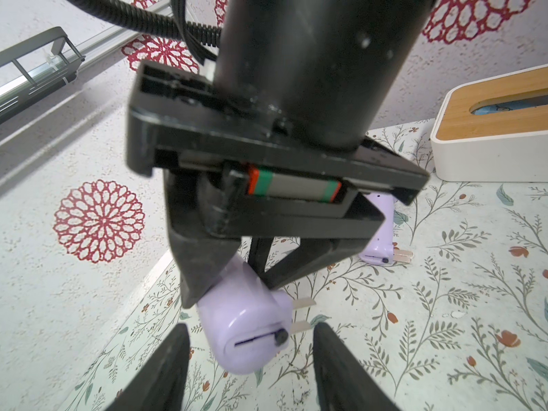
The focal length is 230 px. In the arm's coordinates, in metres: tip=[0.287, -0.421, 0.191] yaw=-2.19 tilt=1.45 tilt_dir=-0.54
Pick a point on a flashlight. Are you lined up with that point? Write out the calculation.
Flashlight: at (244, 309)
Going straight down, the gripper lands at: (255, 333)
Gap right in the picture ≈ 0.001 m
Gap up in the picture ≈ 0.003 m
Picture right, in the arm's axes = (cos(yaw), sin(yaw)) = (cos(-2.19), sin(-2.19)) = (-0.580, -0.814)
Picture up, in the arm's axes = (-sin(yaw), cos(yaw)) = (0.814, -0.580)
Move = gap right × picture right + gap up × picture up = 0.001 × (-0.580, -0.814) + 0.003 × (0.814, -0.580) = (0.002, -0.003) m
New position = tip + move = (0.287, -0.421) + (0.002, -0.003) = (0.289, -0.424) m
Length of the move = √(0.002² + (-0.003)²) = 0.004 m
Lined up (within 0.02 m)? 0.004 < 0.02, so yes
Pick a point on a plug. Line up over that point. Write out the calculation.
Plug: at (302, 326)
Going straight down, the gripper lands at: (255, 333)
Gap right in the picture ≈ -0.046 m, after correcting for the viewing angle (in raw pixels, the point is right of the landing spot)
Gap up in the picture ≈ 0.100 m
Picture right, in the arm's axes = (cos(yaw), sin(yaw)) = (cos(-2.19), sin(-2.19)) = (-0.580, -0.814)
Picture up, in the arm's axes = (-sin(yaw), cos(yaw)) = (0.814, -0.580)
Move = gap right × picture right + gap up × picture up = -0.046 × (-0.580, -0.814) + 0.100 × (0.814, -0.580) = (0.108, -0.021) m
New position = tip + move = (0.287, -0.421) + (0.108, -0.021) = (0.395, -0.442) m
Length of the move = √(0.108² + (-0.021)²) = 0.110 m
Lined up before moving (within 0.02 m)? 0.110 ≥ 0.02, so no
